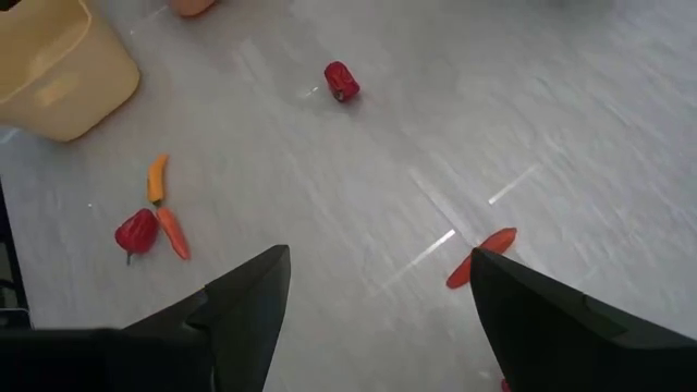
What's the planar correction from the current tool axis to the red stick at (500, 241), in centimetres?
9.3 cm right / 5.7 cm down

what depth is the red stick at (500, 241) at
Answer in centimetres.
Approx. 24.1 cm

